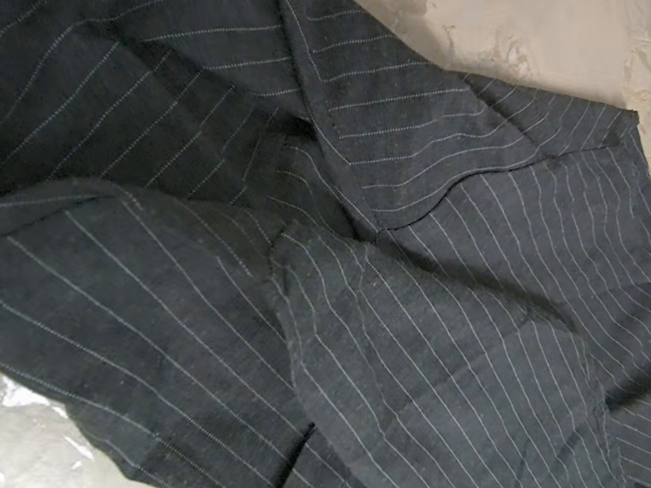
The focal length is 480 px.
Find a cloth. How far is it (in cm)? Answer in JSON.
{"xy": [328, 263], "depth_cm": 18.1}
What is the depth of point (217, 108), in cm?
17.9
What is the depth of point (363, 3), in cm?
22.9
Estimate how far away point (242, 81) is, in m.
0.18
